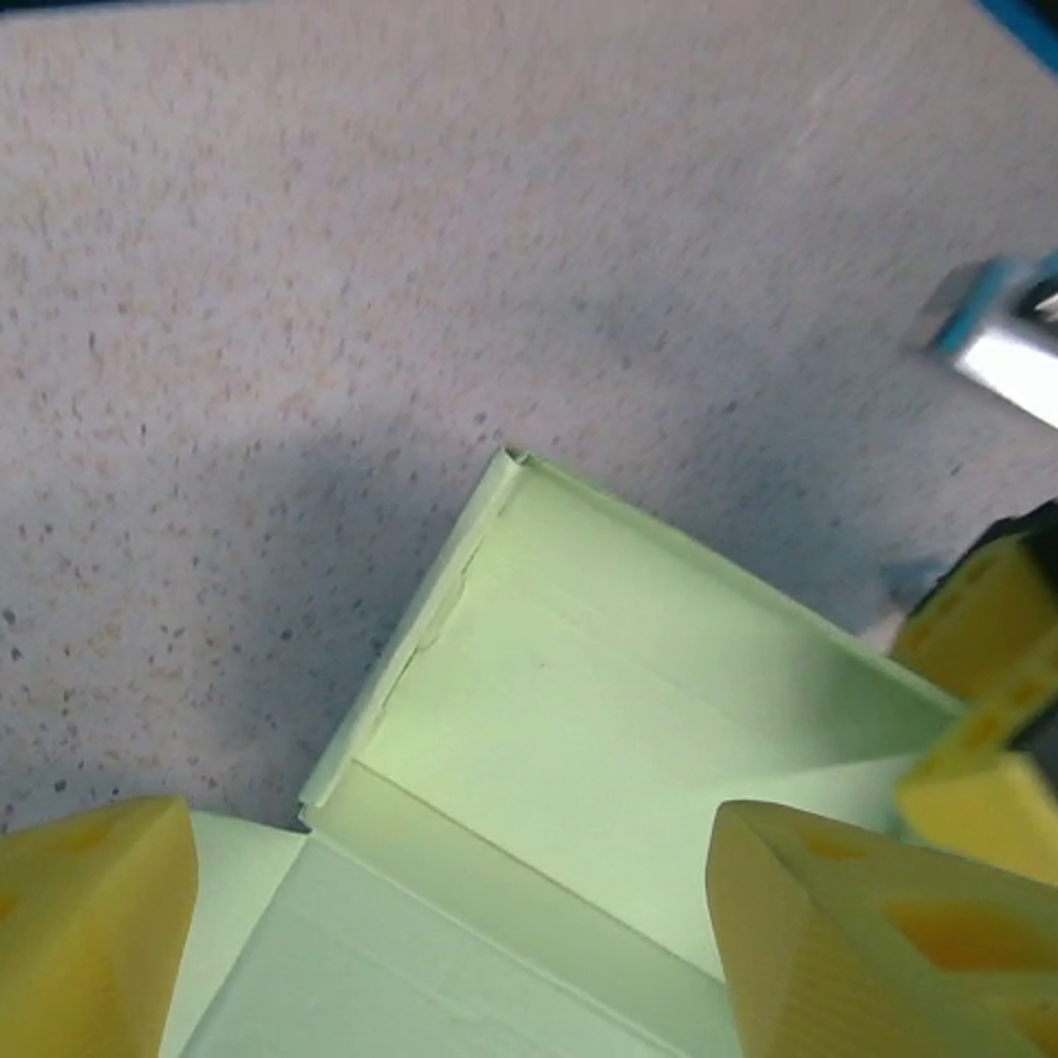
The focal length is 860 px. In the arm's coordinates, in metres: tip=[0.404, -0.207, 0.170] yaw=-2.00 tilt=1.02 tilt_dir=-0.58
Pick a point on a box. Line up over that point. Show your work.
Box: pixel (616, 706)
Where the gripper would land: (310, 950)
Offset right in the image: about 0.067 m
Offset up in the image: about 0.055 m
Image right, in the arm's axes = (cos(yaw), sin(yaw)) = (cos(-2.00), sin(-2.00)) = (-0.416, -0.909)
Image up, in the arm's axes = (-sin(yaw), cos(yaw)) = (0.909, -0.416)
Move = offset right * image right + offset up * image up = 0.067 * (-0.416, -0.909) + 0.055 * (0.909, -0.416) = (0.022, -0.084) m
Goal = tip + move = (0.404, -0.207) + (0.022, -0.084) = (0.426, -0.291) m
Length of the move = sqrt(0.022^2 + (-0.084)^2) = 0.087 m
Lined up already (within 0.02 m)? 0.087 >= 0.02, so no
